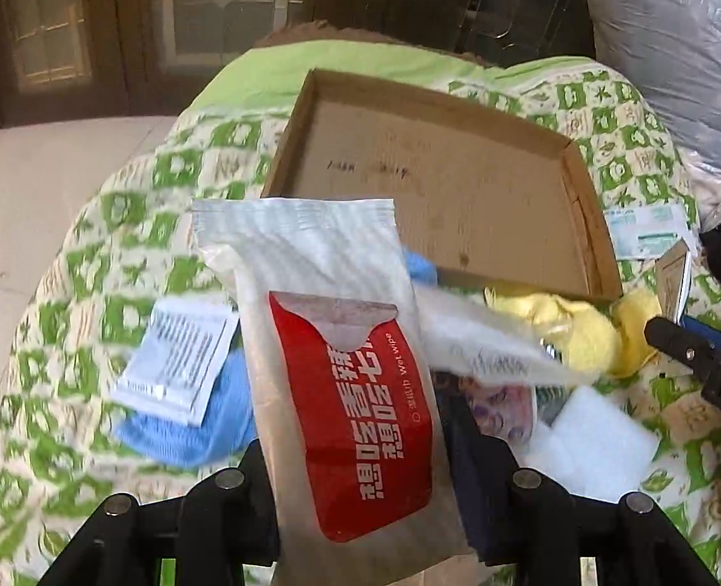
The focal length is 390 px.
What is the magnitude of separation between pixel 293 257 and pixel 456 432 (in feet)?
0.210

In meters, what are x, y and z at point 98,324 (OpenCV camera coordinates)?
(-0.186, 0.021, 0.231)

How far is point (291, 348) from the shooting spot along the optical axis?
0.089 metres

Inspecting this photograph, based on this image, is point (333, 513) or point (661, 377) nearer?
point (333, 513)

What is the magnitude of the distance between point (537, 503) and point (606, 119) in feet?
1.649

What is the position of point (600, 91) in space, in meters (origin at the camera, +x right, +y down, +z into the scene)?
(0.309, -0.269, 0.389)

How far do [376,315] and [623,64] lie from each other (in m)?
0.678

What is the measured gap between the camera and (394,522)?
0.264 feet

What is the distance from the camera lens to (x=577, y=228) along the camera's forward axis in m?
0.359

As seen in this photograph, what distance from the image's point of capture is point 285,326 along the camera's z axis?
0.300 ft

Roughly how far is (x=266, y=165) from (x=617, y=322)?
33.7 centimetres

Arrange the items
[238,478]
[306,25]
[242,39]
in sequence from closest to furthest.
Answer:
[238,478] → [306,25] → [242,39]

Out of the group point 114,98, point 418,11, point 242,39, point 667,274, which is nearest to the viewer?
point 667,274

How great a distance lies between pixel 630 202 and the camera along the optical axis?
354 millimetres

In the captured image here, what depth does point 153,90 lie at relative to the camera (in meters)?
1.131

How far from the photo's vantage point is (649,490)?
0.575 ft

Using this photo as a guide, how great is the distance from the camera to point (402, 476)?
85 mm

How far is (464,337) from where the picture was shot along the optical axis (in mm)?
171

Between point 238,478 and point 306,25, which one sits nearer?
point 238,478

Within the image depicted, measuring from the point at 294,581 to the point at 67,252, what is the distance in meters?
0.341

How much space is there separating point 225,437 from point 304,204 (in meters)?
0.134

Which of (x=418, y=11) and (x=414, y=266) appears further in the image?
(x=418, y=11)

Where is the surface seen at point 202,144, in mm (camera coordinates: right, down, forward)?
(-146, -136, 319)
